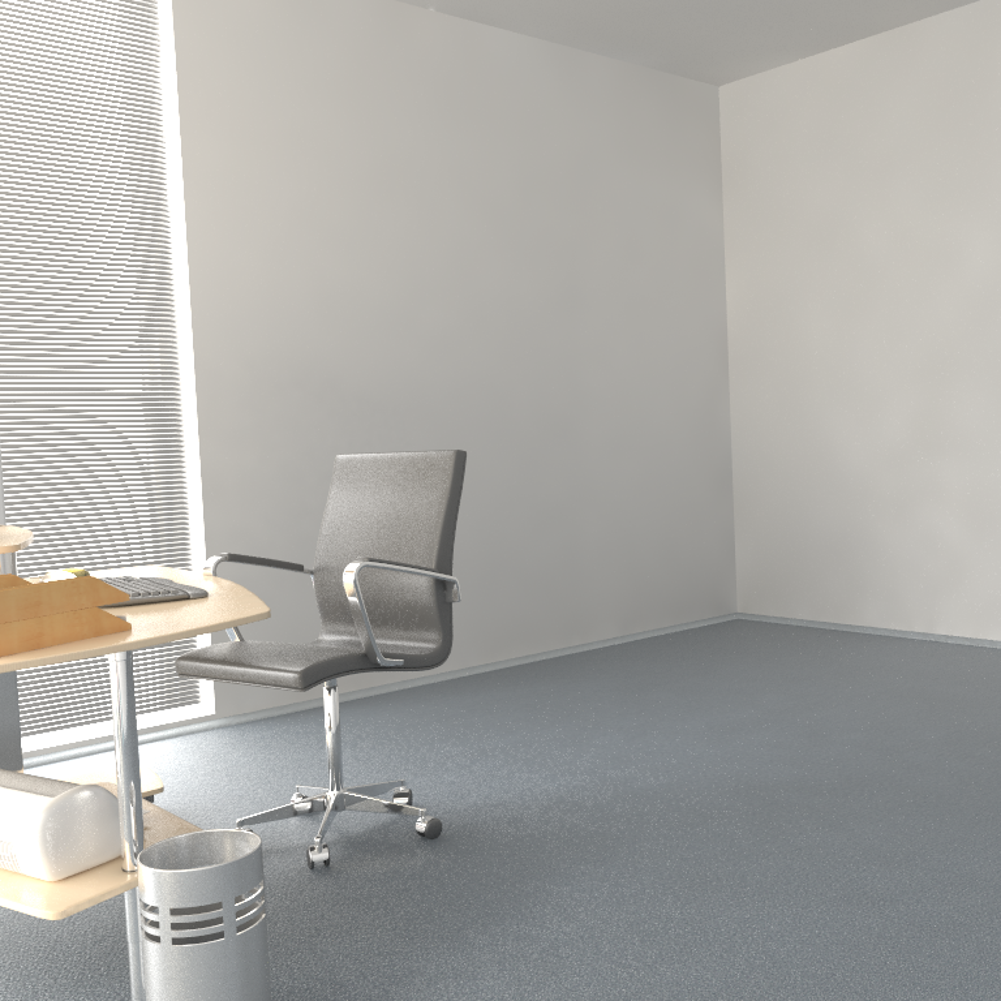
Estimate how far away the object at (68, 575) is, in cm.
321.0
